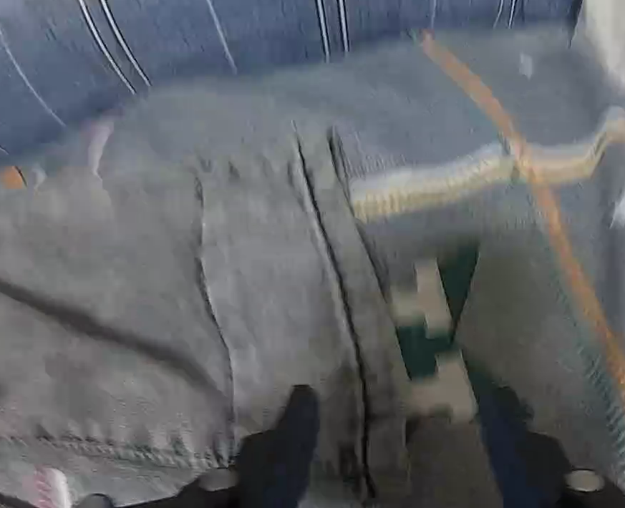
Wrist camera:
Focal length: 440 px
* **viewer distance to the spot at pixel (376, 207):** 8.0 in
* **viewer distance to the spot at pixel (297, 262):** 7.0 in
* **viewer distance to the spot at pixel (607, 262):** 6.7 in
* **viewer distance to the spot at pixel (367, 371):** 6.3 in
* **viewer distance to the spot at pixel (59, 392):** 6.4 in
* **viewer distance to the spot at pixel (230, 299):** 7.0 in
